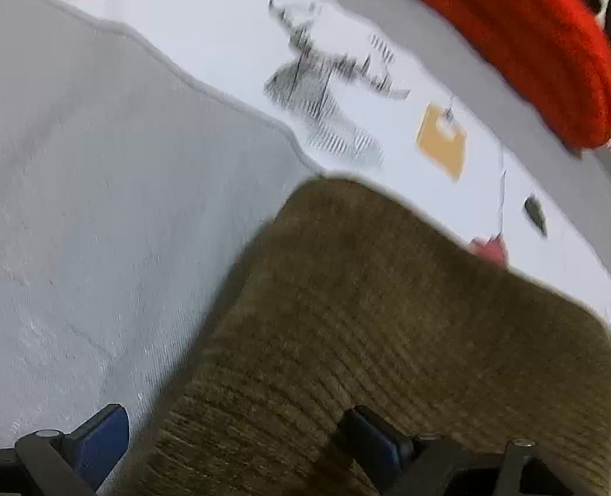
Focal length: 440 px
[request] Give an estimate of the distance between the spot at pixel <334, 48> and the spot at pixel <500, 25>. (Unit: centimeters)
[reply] approximately 47.9 cm
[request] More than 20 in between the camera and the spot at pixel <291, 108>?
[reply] nope
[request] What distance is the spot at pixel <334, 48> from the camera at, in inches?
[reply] approximately 17.6 in
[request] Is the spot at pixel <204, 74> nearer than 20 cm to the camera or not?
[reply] nope
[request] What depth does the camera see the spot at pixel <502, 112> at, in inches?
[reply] approximately 25.7 in
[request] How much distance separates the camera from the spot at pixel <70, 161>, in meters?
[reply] approximately 0.230 m
